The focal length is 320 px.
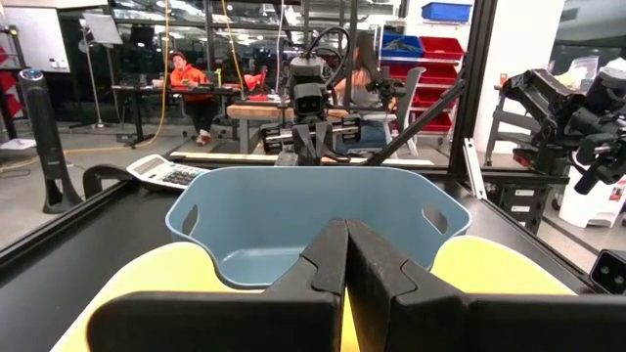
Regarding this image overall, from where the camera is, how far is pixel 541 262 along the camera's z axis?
0.455 metres

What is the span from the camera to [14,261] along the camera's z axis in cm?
43.7

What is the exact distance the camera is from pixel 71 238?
504 mm

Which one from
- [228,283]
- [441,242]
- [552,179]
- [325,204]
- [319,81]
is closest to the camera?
[228,283]

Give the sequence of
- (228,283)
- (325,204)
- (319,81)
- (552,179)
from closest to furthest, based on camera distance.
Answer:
(228,283) → (325,204) → (319,81) → (552,179)

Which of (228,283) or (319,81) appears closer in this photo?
(228,283)

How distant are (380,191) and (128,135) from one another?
16.831ft

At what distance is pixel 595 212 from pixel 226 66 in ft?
13.585

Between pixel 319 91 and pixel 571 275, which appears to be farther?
pixel 319 91

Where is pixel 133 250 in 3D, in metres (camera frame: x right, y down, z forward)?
(-0.275, 0.107, 0.474)

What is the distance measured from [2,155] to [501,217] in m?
6.086

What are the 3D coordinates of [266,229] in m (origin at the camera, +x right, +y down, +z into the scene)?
(-0.071, 0.072, 0.459)

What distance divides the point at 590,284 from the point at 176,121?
16.476 ft

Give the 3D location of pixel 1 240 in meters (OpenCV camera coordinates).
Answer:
(-2.435, 0.466, 2.432)

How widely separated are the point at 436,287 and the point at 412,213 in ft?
1.285

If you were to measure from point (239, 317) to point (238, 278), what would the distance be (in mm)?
392

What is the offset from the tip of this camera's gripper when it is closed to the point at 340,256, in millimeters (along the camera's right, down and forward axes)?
(-4, -1, -34)

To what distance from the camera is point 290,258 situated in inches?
17.44

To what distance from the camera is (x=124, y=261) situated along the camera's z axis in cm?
44.7

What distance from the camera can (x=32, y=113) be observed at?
9.228 feet

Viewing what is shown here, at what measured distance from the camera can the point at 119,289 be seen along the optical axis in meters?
0.203

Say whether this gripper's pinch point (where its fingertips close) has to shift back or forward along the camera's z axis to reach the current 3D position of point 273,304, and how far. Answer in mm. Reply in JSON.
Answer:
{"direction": "back", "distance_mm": 74}

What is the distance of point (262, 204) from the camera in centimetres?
44.8

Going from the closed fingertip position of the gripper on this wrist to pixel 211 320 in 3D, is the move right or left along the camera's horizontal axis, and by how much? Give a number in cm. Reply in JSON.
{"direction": "left", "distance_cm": 2.2}

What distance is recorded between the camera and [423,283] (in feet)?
0.206

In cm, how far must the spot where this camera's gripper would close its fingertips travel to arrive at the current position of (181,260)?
17.8
